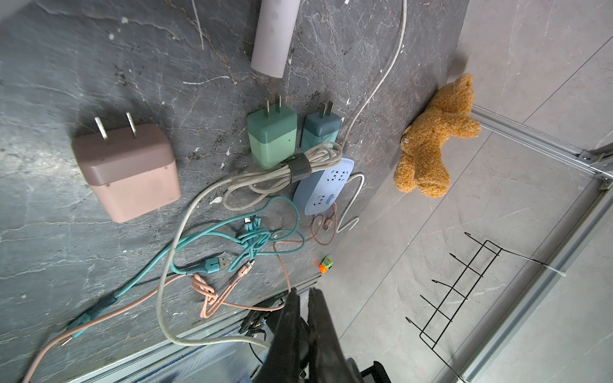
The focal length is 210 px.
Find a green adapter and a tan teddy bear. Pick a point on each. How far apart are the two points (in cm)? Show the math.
Green adapter: at (271, 124), depth ≈ 18.0 cm
Tan teddy bear: at (443, 121), depth ≈ 53.0 cm
Gap across the image ≈ 38.3 cm
Depth gap = 53.0 - 18.0 = 35.0 cm
Straight-line distance = √(gap across the image² + depth gap²) = √(38.3² + 35.0²) = 51.9 cm
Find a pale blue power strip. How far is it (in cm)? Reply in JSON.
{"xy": [320, 188], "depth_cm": 30.4}
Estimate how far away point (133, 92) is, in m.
0.123
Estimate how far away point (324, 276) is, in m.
0.819
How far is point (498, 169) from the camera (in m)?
0.667
